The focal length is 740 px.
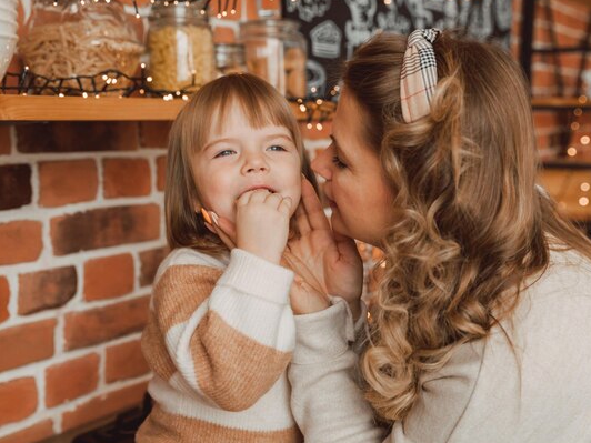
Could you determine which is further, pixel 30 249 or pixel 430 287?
pixel 30 249

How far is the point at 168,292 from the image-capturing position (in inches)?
45.0

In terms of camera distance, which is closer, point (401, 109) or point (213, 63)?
point (401, 109)

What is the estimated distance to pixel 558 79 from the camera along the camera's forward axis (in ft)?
11.1

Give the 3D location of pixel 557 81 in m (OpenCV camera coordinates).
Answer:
(1.21, -0.65, 3.41)

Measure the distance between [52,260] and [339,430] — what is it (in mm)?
642

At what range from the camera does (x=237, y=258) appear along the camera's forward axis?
1.09 m

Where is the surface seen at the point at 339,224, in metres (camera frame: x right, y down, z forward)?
(0.07, 0.01, 1.22)

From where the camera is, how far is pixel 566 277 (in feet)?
3.39

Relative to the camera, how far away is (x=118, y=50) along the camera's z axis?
119 cm

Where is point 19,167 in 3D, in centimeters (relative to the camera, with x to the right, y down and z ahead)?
(-49, -10, 133)

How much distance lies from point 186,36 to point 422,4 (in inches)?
53.6

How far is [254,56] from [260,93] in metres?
0.31

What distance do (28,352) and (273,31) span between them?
2.64 feet

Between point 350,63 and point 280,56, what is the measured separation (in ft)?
1.47

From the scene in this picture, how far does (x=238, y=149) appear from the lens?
1.23m

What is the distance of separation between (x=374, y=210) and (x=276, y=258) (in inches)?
6.5

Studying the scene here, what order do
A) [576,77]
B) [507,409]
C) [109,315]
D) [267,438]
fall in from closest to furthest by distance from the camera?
1. [507,409]
2. [267,438]
3. [109,315]
4. [576,77]

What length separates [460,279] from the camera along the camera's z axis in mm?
1044

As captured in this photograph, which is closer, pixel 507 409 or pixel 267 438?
pixel 507 409

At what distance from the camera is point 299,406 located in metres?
1.17

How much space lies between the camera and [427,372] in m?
1.05

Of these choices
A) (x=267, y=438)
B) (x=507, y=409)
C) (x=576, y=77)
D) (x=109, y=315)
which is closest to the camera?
(x=507, y=409)
